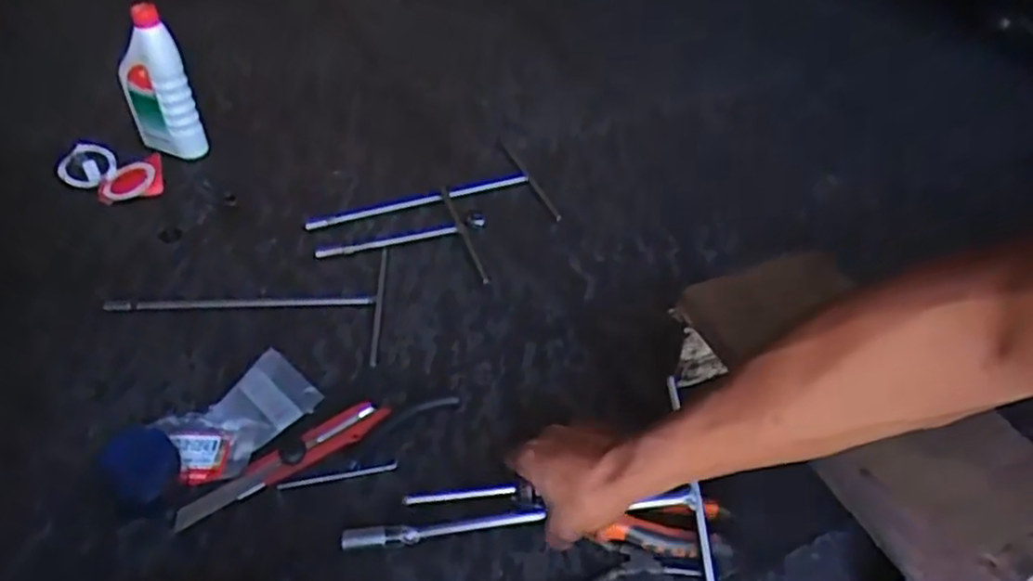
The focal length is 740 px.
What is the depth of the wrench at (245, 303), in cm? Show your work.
Opposite edges: (102, 307), (388, 253)
Real size parallel to the image plane ≈ 31.3 cm
Size in the image = √((388 − 102)² + (307 − 253)²) = 291 px
Depth = focal length × real size / size in the image = 740 × 31.3 / 291 = 79.6 cm
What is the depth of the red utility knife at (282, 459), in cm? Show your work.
Opposite edges: (173, 526), (389, 407)
Real size parallel to the image plane ≈ 21.5 cm
Size in the image = √((389 − 173)² + (526 − 407)²) = 247 px
Depth = focal length × real size / size in the image = 740 × 21.5 / 247 = 64.4 cm
